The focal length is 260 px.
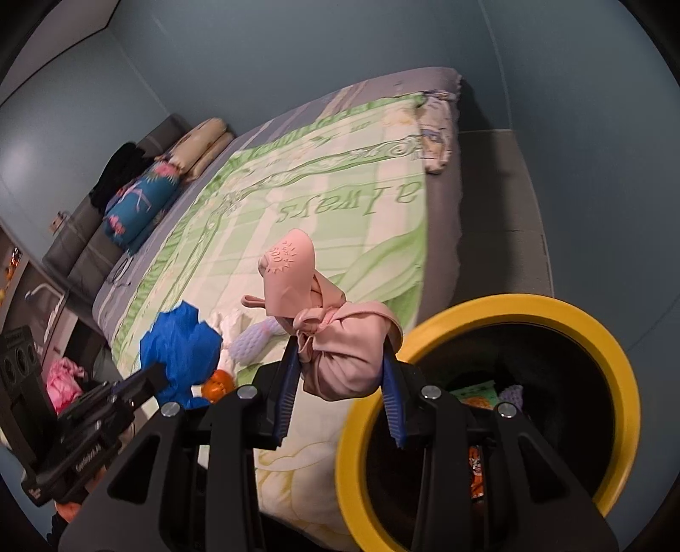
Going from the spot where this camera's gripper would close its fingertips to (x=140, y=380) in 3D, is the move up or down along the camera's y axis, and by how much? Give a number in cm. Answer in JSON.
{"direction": "down", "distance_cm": 3.5}

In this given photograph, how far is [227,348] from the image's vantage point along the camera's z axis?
0.399 m

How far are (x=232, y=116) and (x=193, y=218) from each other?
4.543ft

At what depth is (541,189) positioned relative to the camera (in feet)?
2.410

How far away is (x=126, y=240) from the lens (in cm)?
125.3

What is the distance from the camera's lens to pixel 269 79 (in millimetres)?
1416

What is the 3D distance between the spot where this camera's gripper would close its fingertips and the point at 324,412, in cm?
20.1

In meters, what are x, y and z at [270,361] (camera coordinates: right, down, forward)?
(-0.102, 0.126, 0.361)

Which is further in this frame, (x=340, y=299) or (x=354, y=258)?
(x=354, y=258)

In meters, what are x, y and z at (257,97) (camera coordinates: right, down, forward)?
(-0.624, -1.356, 1.567)

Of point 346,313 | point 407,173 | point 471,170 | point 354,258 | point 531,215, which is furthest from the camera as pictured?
point 471,170

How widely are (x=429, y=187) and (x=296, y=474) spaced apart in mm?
503

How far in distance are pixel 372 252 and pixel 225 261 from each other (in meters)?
0.407

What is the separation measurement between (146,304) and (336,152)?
83.0cm

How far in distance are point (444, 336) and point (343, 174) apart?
1.551 feet

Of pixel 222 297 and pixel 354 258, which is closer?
pixel 354 258

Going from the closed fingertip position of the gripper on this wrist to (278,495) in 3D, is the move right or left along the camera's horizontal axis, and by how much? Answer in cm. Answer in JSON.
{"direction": "left", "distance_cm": 7.8}

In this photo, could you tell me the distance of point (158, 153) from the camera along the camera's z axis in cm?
175.9

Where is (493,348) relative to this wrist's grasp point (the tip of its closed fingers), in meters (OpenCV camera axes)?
(0.159, 0.039, 0.102)

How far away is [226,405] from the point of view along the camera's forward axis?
7.1 cm

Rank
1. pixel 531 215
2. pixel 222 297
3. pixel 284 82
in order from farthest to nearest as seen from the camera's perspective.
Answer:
pixel 284 82 → pixel 531 215 → pixel 222 297

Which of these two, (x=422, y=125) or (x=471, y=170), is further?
(x=471, y=170)

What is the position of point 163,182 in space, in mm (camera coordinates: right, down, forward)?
(-1174, -623, 1374)

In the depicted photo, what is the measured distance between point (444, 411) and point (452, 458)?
0.058 ft

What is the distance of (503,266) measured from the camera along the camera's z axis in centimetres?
76.5

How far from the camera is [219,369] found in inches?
14.27

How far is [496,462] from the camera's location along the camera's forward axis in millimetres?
49
